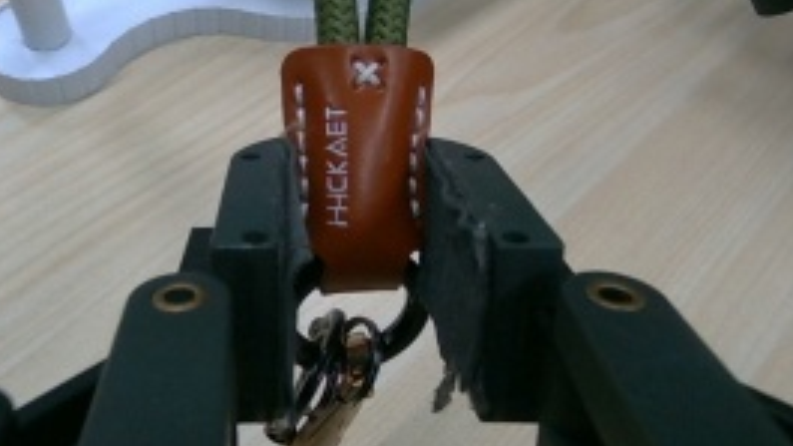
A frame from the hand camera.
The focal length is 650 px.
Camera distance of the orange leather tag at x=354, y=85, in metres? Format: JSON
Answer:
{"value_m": 0.087}
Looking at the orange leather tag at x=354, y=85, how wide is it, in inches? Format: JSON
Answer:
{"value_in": 0.7}
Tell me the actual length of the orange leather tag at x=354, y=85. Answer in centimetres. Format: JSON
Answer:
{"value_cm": 3.4}
